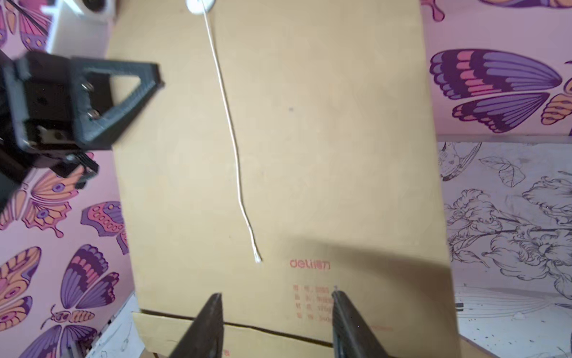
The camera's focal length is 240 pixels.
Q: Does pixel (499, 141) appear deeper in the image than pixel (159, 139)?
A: yep
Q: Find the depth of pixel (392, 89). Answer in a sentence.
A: Its depth is about 117 mm.
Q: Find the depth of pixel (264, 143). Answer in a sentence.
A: The depth is 150 mm.
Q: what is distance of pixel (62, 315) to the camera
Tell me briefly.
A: Maybe 589 mm.
